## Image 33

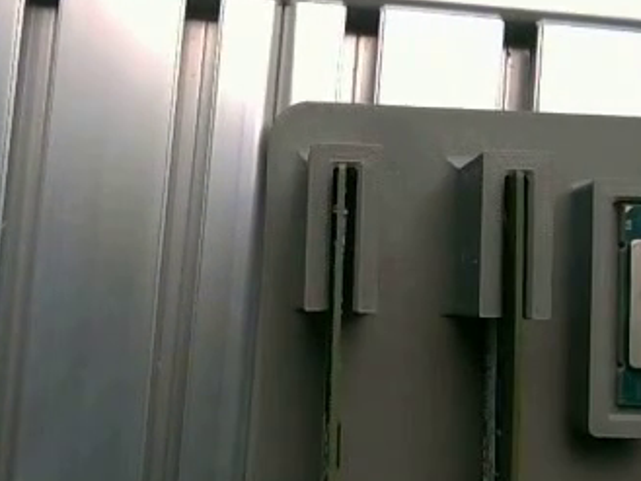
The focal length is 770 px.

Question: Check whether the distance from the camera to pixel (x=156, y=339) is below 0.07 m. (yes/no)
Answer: no

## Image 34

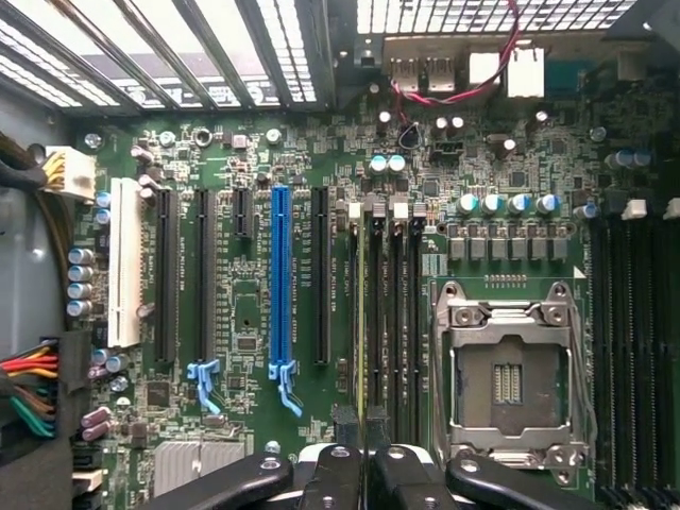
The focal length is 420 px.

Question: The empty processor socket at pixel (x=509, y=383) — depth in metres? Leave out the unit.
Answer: 0.214

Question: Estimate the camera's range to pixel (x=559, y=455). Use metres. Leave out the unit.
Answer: 0.208

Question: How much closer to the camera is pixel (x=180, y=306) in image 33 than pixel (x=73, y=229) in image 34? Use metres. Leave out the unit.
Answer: 0.041

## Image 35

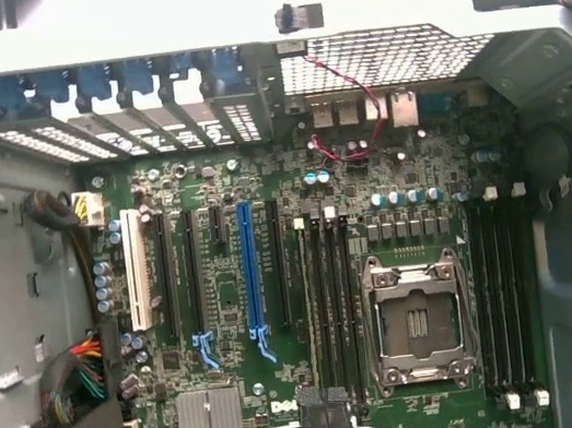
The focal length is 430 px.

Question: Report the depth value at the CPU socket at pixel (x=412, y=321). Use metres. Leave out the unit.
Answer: 0.306

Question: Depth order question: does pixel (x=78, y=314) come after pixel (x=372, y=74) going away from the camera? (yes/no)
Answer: yes

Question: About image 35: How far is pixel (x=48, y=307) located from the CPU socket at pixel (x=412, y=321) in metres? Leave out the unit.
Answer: 0.246

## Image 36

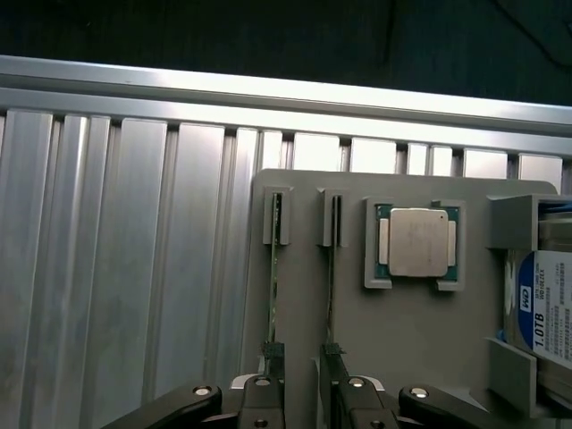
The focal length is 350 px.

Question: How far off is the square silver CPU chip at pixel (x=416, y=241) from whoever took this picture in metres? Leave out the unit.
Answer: 0.221

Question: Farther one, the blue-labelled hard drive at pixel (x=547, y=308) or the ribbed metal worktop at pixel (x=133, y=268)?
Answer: ribbed metal worktop

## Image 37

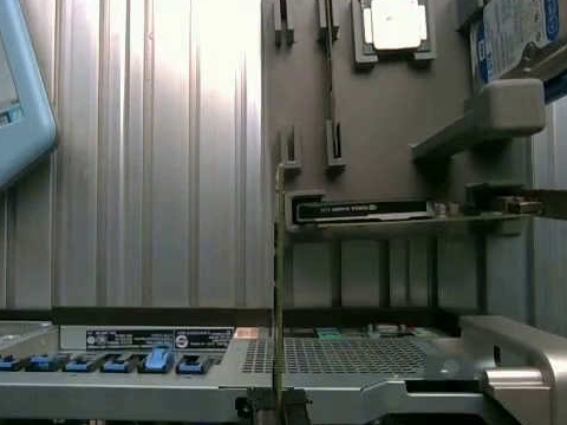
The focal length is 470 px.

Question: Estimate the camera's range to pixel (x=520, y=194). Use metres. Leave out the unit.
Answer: 0.337

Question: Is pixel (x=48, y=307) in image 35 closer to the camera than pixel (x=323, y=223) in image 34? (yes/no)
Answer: no

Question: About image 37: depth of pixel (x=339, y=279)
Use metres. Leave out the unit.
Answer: 0.389

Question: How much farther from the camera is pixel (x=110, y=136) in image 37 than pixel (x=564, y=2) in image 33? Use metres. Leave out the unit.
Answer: 0.194

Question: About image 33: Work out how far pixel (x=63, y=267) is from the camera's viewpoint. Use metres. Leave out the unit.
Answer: 0.184

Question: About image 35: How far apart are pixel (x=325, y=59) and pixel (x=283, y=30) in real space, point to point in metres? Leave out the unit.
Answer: 0.065

